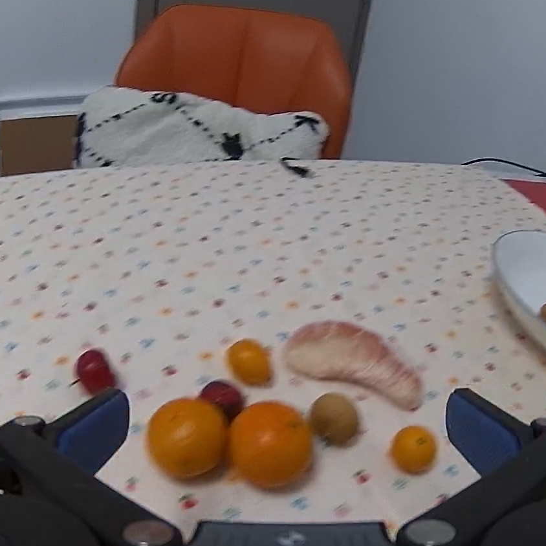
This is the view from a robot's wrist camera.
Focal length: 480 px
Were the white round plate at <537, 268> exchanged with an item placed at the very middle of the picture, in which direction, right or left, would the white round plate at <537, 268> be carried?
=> Left.
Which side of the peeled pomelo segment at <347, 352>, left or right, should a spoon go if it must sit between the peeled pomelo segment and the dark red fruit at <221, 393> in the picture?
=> Left.
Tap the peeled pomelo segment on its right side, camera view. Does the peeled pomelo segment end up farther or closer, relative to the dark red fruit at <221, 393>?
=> Closer.
